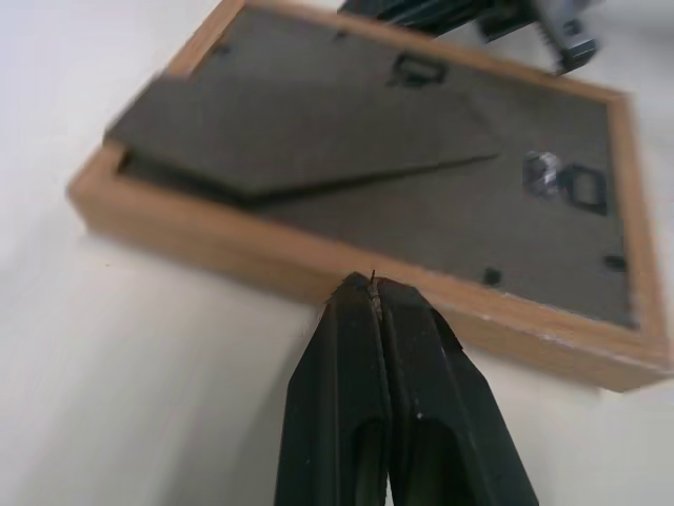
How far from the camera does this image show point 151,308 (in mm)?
113

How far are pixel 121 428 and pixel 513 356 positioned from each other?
10.3 centimetres

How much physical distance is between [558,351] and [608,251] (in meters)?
0.036

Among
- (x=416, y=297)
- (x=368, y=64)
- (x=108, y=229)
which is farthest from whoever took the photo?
(x=368, y=64)

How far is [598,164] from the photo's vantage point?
0.138 m

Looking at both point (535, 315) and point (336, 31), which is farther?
point (336, 31)

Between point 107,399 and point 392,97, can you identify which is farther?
point 392,97

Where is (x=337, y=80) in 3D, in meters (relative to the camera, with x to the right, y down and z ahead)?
(0.001, -0.060, 0.144)

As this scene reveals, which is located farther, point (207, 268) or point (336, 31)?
point (336, 31)

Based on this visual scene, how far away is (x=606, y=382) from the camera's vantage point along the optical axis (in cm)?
11.2

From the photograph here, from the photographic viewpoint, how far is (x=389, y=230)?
110 mm

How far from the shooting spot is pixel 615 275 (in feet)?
0.374

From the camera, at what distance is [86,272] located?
116mm

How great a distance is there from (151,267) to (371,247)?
63mm

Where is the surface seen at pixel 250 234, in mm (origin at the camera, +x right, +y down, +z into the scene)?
(-21, -5, 104)

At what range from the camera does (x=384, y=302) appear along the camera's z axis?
83 millimetres

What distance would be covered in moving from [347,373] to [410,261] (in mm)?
50

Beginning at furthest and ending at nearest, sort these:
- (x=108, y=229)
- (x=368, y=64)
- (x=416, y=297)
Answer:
(x=368, y=64) > (x=108, y=229) > (x=416, y=297)

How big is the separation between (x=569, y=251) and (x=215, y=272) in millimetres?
101

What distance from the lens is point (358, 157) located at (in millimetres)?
119

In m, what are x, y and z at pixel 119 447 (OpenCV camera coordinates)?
(-0.051, 0.046, 0.097)

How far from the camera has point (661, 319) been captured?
108 mm
